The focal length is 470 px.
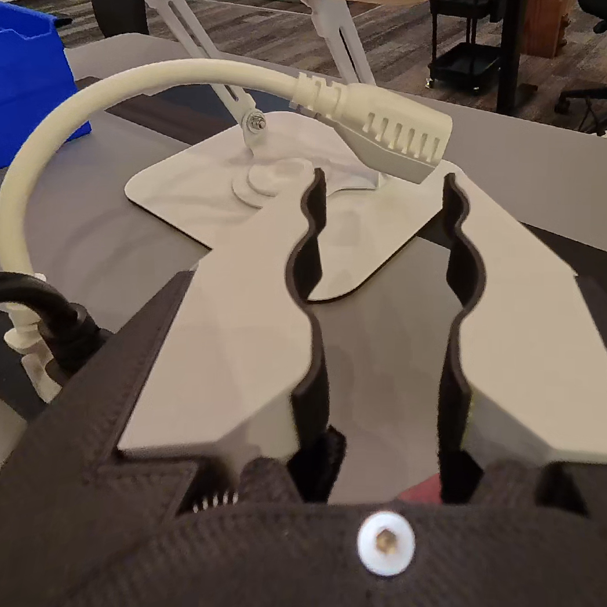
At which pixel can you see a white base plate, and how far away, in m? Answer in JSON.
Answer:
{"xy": [189, 184], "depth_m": 0.366}

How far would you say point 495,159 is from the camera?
1.077 feet

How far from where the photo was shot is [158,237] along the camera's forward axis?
0.33 m

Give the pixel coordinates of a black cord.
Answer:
[8, 289]

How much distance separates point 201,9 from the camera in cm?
366.6

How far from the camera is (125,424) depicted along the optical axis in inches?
2.94

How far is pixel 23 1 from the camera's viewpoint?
4403 millimetres

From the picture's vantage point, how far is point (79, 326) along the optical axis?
0.17 meters

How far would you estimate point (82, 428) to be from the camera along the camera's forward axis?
75mm

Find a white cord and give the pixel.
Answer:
[26, 166]

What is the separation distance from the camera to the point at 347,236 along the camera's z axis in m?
0.29

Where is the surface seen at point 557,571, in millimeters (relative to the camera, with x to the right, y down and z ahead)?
(27, 27, 50)

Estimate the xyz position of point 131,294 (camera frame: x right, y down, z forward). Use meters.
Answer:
(-0.095, -0.012, 0.297)
